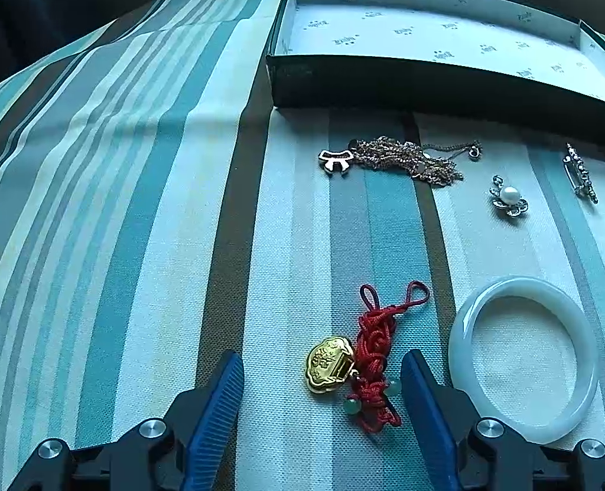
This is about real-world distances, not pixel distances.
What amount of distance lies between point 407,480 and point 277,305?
0.081 meters

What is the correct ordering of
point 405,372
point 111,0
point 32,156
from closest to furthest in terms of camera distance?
point 405,372
point 32,156
point 111,0

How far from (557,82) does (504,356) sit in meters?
0.259

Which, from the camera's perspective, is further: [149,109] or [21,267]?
[149,109]

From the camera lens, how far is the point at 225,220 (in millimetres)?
161

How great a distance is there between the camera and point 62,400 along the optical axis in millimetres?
116

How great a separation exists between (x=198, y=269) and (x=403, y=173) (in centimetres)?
10.7

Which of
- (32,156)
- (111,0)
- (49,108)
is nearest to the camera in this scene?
(32,156)

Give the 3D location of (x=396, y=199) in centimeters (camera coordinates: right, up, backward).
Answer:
(4.3, 2.2, -16.4)

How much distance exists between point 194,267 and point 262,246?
0.100ft

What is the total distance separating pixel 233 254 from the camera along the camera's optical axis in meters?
0.151

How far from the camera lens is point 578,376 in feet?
0.363

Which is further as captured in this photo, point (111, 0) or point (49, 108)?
point (111, 0)

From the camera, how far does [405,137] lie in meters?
0.187

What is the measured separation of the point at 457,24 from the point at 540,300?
29.2cm

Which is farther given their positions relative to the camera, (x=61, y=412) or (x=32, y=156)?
(x=32, y=156)

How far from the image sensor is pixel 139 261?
15.1 cm

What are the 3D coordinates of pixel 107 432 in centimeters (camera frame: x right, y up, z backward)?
(-7.5, -6.9, -11.0)

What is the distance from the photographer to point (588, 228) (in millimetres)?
152

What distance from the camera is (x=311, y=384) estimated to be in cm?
11.7

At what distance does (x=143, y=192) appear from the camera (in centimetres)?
17.4

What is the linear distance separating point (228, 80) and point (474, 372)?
0.735ft

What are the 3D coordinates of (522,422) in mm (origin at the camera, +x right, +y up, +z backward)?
(81, -65, -105)
